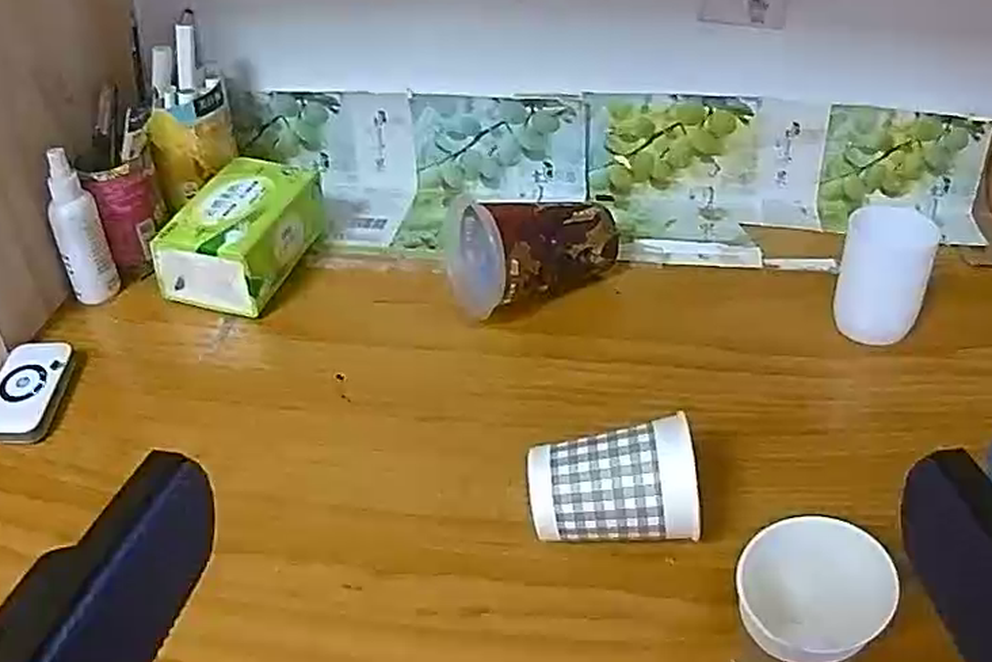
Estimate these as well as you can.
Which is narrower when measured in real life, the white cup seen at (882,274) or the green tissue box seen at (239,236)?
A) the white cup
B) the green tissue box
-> A
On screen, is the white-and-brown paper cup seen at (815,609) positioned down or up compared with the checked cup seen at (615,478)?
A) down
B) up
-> A
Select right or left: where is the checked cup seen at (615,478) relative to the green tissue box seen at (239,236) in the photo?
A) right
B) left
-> A
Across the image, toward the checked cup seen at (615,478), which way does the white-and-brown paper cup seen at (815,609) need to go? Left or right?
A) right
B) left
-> B
